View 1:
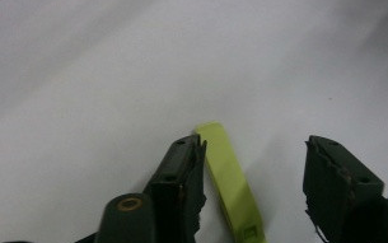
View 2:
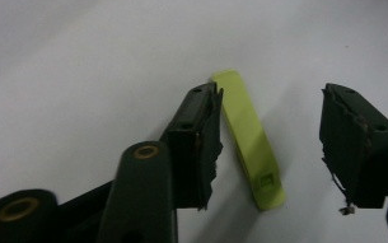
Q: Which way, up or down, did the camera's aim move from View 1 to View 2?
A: Down
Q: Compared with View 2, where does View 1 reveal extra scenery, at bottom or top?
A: Top
